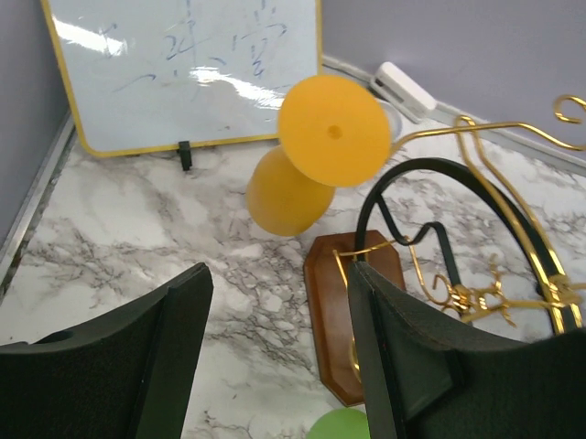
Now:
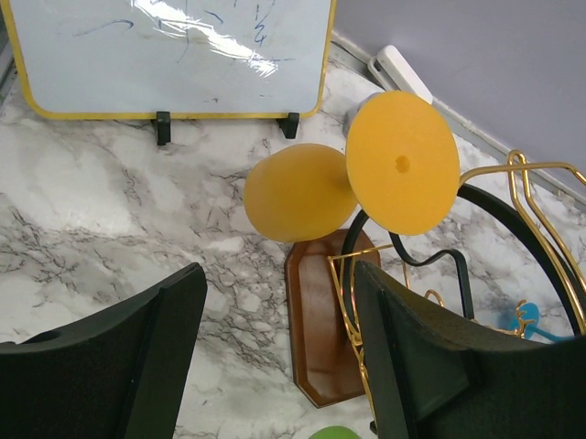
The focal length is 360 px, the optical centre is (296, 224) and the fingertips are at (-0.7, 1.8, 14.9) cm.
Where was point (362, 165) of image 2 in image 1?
[295, 137]
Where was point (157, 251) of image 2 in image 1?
[187, 259]
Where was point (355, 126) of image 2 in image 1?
[285, 106]
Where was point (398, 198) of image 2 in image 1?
[332, 158]
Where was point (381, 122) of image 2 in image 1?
[309, 100]
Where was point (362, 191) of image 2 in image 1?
[299, 159]
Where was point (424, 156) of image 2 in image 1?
[354, 124]
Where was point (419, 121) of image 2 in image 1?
[346, 96]
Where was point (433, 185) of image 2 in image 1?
[366, 145]
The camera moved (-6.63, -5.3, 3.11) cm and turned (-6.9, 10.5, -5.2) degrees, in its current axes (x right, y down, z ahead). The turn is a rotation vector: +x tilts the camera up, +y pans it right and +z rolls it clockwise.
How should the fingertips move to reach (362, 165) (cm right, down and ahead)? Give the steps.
In image 1: (295, 137)
Lens distortion: small
Corrected for the turn = (295, 137) rotated by (6.9, -10.5, 5.2) degrees = (237, 85)
Disparity in x = 237 − 362 = -125 px
Pixels from centre = 237 − 296 = -59 px
Depth = (focal length × move right − pixels from centre × move ahead) ÷ disparity = (360 × (-6.63) − (-59) × 3.11) ÷ (-125) = (-2386.8 − (-183.49)) ÷ (-125) = -2203.31 ÷ (-125) = 17.6 cm
Right of the camera = (x − centre x) × depth ÷ focal length = (362 − 296) × 17.6 ÷ 360 = 3.2 cm
Down from the camera = (y − centre y) × depth ÷ focal length = (165 − 224) × 17.6 ÷ 360 = -2.9 cm
From the fingertips = (right, down, depth) − fingertips = (3.2, -2.9, 17.6) − (-0.7, 1.8, 14.9) = (3.9, -4.7, 2.7) cm
Is that point where the fingertips would close? no
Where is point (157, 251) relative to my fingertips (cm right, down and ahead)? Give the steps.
In image 1: (187, 259)
Lens distortion: small
Corrected for the turn = (187, 259) rotated by (6.9, -10.5, 5.2) degrees = (109, 203)
Disparity in x = 109 − 157 = -48 px
Pixels from centre = 109 − 296 = -187 px
Depth = (focal length × move right − pixels from centre × move ahead) ÷ disparity = (360 × (-6.63) − (-187) × 3.11) ÷ (-48) = (-2386.8 − (-581.57)) ÷ (-48) = -1805.23 ÷ (-48) = 37.6 cm
Right of the camera = (x − centre x) × depth ÷ focal length = (157 − 296) × 37.6 ÷ 360 = -14.5 cm
Down from the camera = (y − centre y) × depth ÷ focal length = (251 − 224) × 37.6 ÷ 360 = 2.8 cm
From the fingertips = (right, down, depth) − fingertips = (-14.5, 2.8, 37.6) − (-0.7, 1.8, 14.9) = (-13.8, 1.0, 22.7) cm
Is that point where the fingertips would close? no
